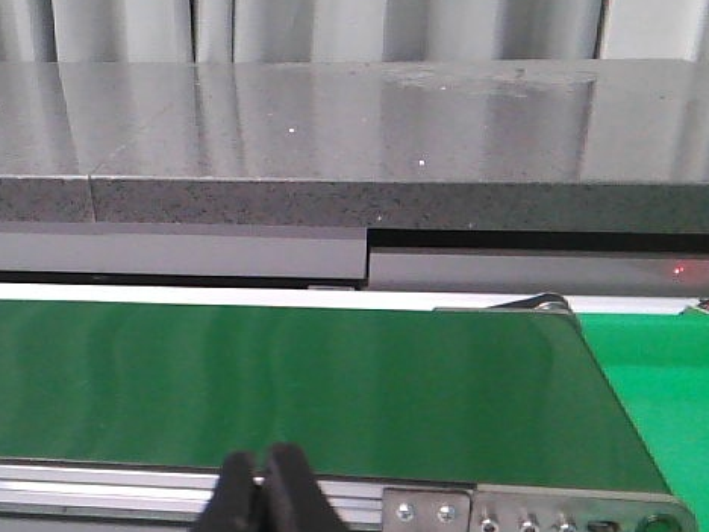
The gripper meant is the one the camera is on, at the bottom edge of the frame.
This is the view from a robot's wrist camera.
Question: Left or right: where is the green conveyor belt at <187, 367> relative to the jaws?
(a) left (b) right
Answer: a

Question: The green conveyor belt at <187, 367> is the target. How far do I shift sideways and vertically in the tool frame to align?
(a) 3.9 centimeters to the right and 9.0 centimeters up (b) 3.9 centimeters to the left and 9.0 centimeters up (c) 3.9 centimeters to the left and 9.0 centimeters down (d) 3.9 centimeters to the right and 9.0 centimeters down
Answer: c

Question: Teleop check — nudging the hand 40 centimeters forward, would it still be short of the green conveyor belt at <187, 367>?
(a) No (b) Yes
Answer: a

